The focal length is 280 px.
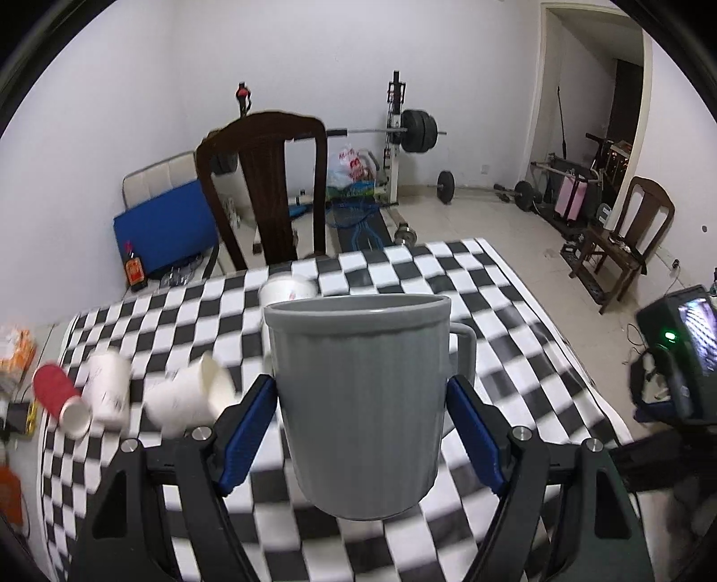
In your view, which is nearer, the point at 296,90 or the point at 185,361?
the point at 185,361

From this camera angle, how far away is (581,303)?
1415mm

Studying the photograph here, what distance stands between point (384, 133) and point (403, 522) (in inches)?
84.94

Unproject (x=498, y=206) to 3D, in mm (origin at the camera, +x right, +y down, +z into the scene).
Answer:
(1285, -913, 2238)

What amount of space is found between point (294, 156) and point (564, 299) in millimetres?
2136

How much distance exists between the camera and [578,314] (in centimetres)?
135.6

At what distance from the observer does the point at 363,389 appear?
7.9 centimetres

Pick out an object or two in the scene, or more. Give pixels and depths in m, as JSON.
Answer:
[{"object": "checkered table", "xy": [493, 287], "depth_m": 0.380}, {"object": "dark chair", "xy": [269, 188], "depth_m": 0.737}, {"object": "grey ribbed mug", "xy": [361, 403], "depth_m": 0.080}]

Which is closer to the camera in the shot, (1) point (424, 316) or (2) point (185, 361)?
(1) point (424, 316)

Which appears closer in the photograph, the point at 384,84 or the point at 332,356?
the point at 332,356

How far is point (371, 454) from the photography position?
0.083 metres

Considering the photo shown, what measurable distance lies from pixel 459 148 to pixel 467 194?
0.474 metres

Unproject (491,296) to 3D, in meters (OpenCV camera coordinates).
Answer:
(0.187, -0.009, 0.366)

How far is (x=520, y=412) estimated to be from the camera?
0.805 ft

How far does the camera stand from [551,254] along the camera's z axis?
1754 mm

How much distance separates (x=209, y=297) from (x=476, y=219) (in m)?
2.124

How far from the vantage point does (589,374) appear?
1.078 m

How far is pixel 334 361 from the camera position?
0.079m
